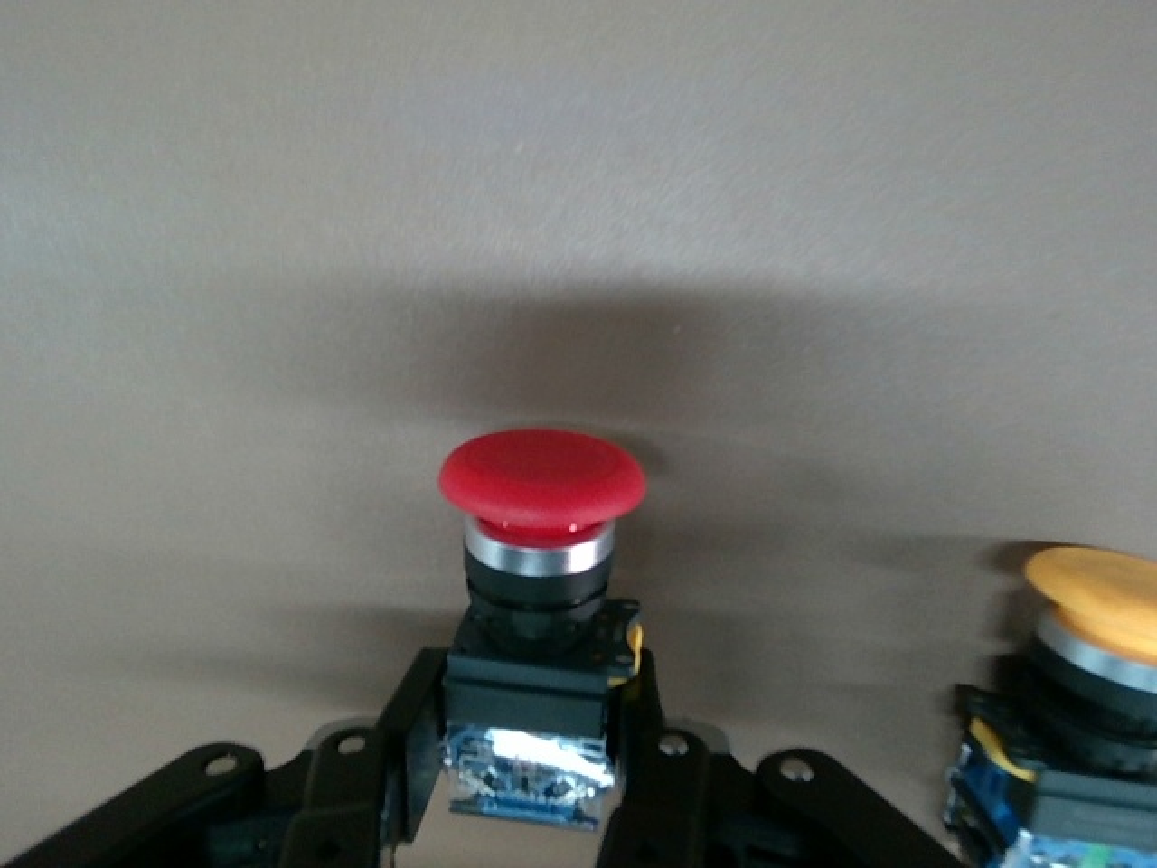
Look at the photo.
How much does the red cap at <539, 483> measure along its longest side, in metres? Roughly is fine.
~0.04 m.

